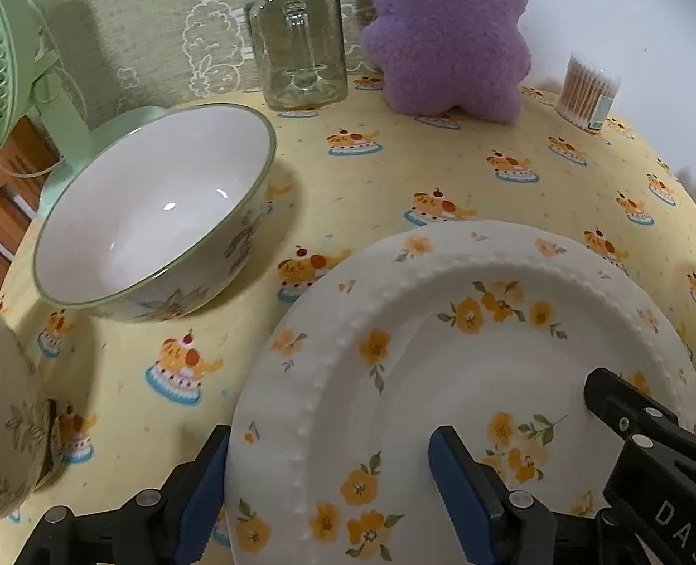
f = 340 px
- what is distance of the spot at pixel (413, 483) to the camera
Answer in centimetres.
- about 10.7 cm
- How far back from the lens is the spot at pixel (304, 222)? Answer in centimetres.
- about 19.7 cm
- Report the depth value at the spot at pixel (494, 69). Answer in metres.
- about 0.211 m
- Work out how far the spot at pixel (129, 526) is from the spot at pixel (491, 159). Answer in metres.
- about 0.276 m
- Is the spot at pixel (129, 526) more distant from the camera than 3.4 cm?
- yes
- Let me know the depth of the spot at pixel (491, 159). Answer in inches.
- about 8.9 in
